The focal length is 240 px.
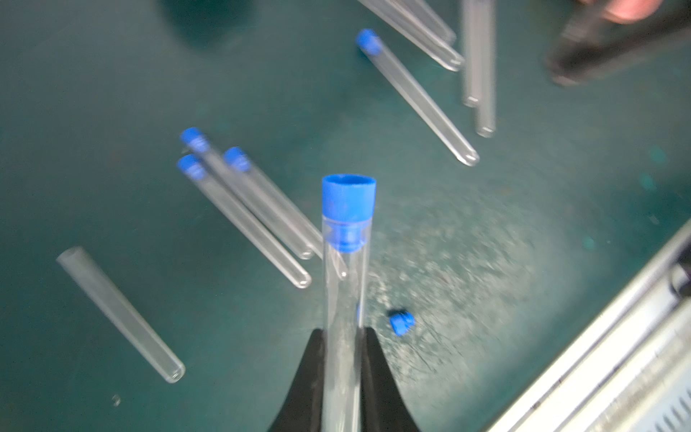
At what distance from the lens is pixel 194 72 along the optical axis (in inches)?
9.23

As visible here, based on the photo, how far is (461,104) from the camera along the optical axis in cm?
23.9

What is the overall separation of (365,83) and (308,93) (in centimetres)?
5.6

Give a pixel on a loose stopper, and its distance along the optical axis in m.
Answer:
(400,324), 0.223 m

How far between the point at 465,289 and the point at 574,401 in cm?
14.4

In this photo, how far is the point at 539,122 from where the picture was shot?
0.240m

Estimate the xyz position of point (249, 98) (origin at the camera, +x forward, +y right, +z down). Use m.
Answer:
(0.235, -0.090, -0.103)

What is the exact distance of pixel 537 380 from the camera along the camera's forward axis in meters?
0.231

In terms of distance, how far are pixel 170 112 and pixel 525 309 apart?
38.5cm

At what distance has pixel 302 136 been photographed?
23.4 cm

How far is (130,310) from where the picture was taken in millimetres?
223

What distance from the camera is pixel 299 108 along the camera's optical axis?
0.772 ft

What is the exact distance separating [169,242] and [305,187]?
13.6 centimetres

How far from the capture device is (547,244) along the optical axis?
236 millimetres

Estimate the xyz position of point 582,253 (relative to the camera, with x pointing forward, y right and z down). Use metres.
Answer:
(0.236, 0.235, 0.039)

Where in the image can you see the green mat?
(111,93)
